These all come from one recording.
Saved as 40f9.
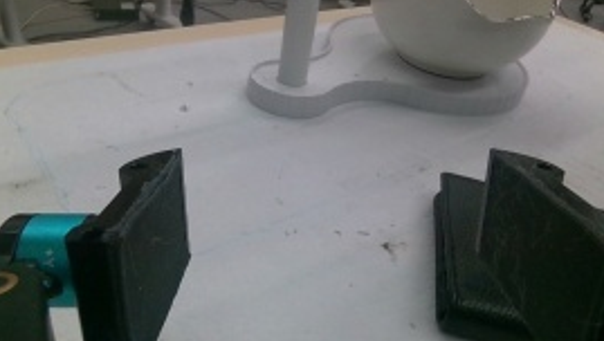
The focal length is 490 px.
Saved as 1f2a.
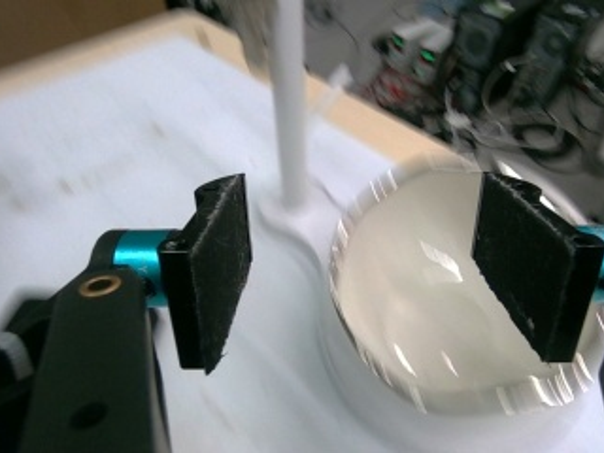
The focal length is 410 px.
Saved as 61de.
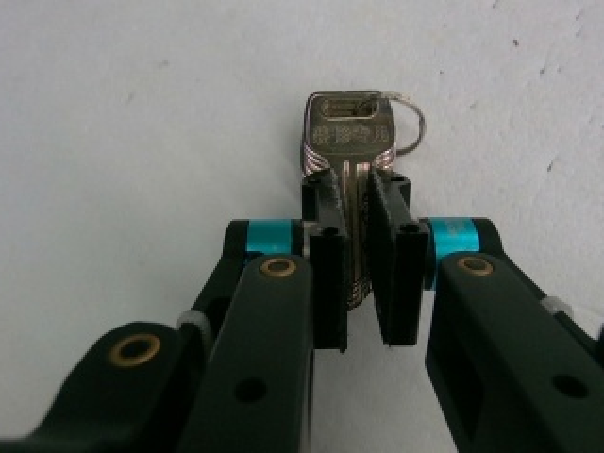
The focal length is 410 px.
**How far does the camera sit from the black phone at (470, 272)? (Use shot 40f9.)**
20.2 cm

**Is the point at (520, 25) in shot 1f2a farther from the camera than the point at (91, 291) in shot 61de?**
yes

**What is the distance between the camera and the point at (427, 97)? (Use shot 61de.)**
12.3 cm

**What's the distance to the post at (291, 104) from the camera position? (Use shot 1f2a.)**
25.0 cm

